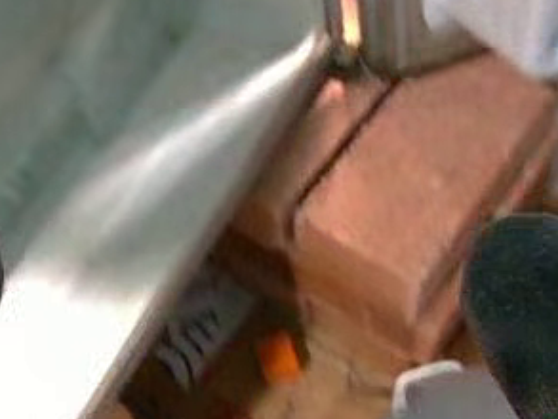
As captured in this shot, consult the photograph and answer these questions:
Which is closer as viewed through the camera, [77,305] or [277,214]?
[77,305]

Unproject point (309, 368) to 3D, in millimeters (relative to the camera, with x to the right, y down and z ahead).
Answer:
(24, 135, 662)

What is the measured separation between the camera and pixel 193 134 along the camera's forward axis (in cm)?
48.7

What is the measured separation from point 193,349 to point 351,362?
137 mm

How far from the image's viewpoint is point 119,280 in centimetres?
44.0

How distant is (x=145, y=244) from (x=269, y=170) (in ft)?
0.37

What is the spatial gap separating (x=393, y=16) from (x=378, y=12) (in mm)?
12

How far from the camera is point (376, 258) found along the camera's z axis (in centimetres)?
48.7

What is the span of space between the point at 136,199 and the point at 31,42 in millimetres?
114

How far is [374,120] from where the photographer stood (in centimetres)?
53.9

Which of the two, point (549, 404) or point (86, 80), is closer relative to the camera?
point (549, 404)

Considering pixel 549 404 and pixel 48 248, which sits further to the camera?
pixel 48 248

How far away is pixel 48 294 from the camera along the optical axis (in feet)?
1.44

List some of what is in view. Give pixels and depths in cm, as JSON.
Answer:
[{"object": "bricks", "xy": [427, 181], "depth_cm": 51.0}]

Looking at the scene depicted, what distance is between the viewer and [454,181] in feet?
1.67

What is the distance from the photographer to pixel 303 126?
53.8 cm

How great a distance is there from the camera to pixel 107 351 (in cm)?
41.9

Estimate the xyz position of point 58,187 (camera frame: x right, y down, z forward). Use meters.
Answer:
(-0.138, -0.013, 0.468)
